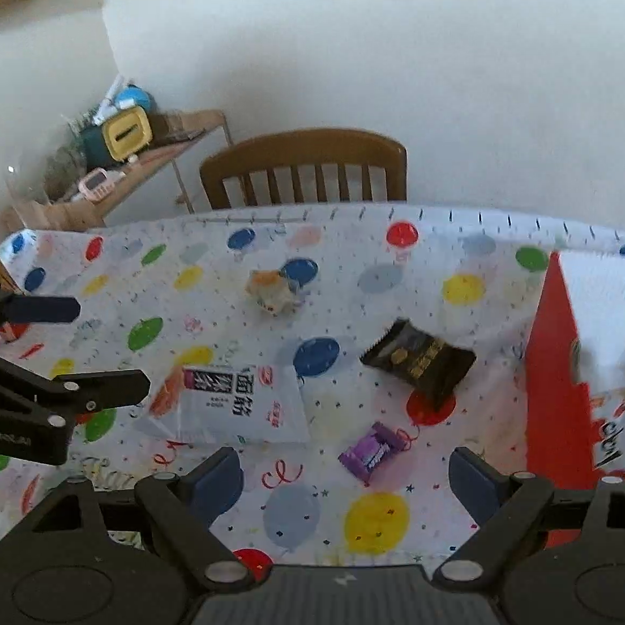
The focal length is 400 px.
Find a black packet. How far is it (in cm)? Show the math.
Pixel: (406, 352)
Edge pixels: (384, 335), (457, 383)
Size in pixels = √((457 - 384)² + (383 - 335)²) = 87 px
Real size ≈ 7.0 cm
Depth = focal length · real size / size in pixels = 400 · 7.0 / 87 = 32.2 cm
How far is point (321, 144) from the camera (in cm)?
73.0
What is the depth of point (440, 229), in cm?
45.7
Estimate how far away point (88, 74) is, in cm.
79.1
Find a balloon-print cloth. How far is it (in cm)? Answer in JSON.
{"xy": [159, 291], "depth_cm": 45.4}
